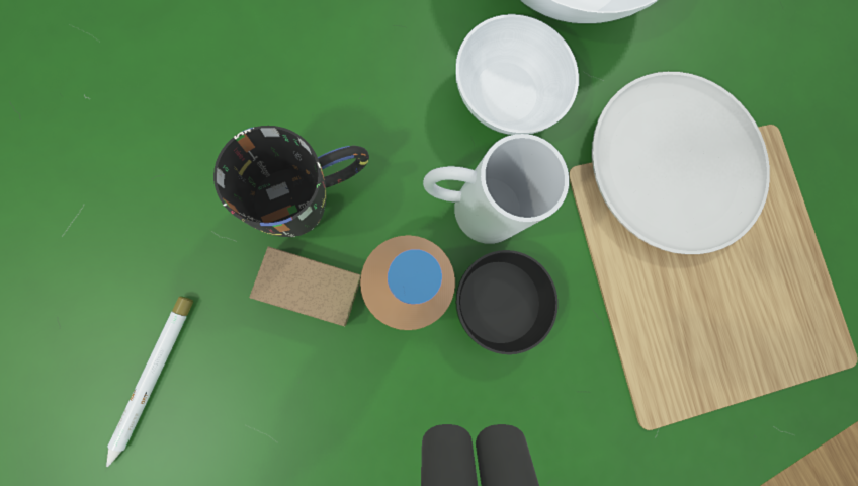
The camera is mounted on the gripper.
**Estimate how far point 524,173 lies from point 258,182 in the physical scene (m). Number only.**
0.235

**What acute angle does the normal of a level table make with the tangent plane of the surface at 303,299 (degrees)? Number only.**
90

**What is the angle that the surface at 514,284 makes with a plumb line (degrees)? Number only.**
90

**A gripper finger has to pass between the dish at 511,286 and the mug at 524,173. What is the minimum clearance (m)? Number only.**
0.010

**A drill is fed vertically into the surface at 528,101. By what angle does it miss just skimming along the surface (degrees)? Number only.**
90

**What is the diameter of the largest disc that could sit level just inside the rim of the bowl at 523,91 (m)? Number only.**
0.109

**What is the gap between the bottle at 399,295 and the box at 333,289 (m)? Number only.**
0.004

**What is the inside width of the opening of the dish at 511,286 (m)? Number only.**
0.086

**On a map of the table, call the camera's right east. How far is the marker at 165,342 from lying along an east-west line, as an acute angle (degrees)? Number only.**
69

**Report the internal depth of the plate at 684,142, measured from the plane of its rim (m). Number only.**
0.012

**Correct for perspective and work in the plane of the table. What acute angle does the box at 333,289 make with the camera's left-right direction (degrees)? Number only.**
17

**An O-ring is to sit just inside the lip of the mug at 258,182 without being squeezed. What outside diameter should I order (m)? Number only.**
0.071

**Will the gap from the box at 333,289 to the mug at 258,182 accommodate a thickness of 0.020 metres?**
No.

